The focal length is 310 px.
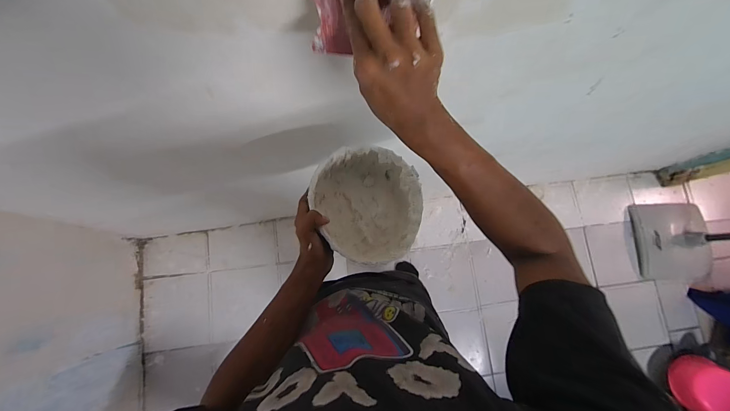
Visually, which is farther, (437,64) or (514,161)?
(514,161)

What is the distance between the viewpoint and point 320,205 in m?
0.535

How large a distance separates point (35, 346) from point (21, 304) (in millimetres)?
142

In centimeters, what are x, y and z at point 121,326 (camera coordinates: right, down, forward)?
(-82.6, 41.2, 105.6)

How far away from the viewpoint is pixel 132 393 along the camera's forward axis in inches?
43.45

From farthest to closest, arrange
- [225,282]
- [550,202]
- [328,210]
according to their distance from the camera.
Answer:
[550,202]
[225,282]
[328,210]

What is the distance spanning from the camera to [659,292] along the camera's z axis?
138.3 cm

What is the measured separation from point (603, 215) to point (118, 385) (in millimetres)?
2070

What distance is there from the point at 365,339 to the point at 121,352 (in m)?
1.134

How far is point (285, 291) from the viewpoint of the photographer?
44.7 cm

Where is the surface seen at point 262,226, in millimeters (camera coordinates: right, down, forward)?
(-441, 90, 1337)

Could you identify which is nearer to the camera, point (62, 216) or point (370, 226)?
point (370, 226)

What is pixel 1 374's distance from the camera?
69.7 cm

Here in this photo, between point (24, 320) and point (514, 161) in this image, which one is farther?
point (514, 161)

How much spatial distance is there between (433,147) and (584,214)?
4.935ft

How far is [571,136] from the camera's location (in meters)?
1.383

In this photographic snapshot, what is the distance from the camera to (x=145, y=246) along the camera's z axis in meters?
1.201

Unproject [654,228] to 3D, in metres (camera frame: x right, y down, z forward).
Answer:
(1.261, 0.100, 1.353)

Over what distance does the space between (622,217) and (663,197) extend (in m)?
0.183

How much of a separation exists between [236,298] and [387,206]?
1.028 meters

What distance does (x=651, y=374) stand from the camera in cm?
140.8

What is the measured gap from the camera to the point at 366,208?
556 millimetres

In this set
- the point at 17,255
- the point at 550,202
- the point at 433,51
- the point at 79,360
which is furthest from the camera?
the point at 550,202
